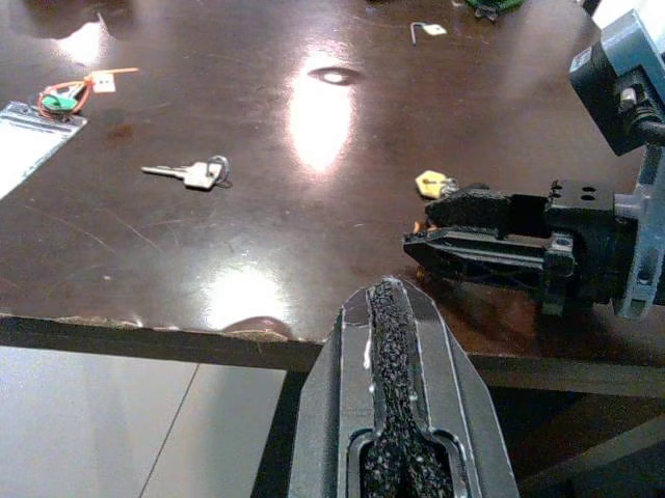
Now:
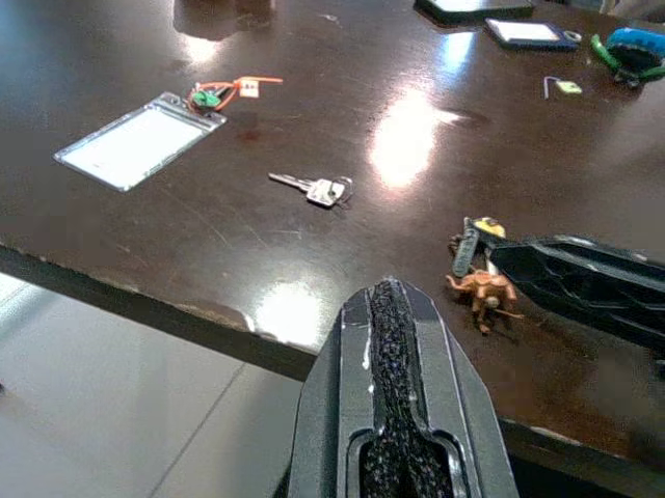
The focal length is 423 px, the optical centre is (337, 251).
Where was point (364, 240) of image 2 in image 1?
[248, 213]
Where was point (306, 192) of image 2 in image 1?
[183, 178]
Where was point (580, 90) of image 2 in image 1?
[445, 31]
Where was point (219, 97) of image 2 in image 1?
[75, 97]
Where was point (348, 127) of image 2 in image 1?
[220, 105]
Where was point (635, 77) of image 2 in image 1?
[493, 11]
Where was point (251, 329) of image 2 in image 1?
[142, 324]
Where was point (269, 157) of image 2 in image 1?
[140, 150]
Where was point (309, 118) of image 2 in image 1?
[178, 104]
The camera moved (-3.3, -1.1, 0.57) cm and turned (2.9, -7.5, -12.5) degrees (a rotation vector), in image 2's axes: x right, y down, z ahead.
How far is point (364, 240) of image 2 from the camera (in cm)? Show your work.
Match in image 1: (248, 213)
Lens distortion: small
With the camera's turn undone = (248, 213) rotated by (-2.9, 7.5, 12.5) degrees = (312, 223)
Disparity in x = 312 − 364 = -52 px
Pixels from centre = 312 − 337 = -25 px
Depth = (focal length × move right − pixels from centre × move ahead) / disparity = (423 × (-3.3) − (-25) × 0.57) / (-52) = (-1395.9 − (-14.25)) / (-52) = -1381.65 / (-52) = 26.6 cm
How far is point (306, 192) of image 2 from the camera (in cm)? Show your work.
Match in image 1: (183, 178)
Lens distortion: small
With the camera's turn undone = (183, 178) rotated by (-2.9, 7.5, 12.5) degrees = (260, 178)
Disparity in x = 260 − 306 = -46 px
Pixels from centre = 260 − 337 = -77 px
Depth = (focal length × move right − pixels from centre × move ahead) / disparity = (423 × (-3.3) − (-77) × 0.57) / (-46) = (-1395.9 − (-43.89)) / (-46) = -1352.01 / (-46) = 29.4 cm
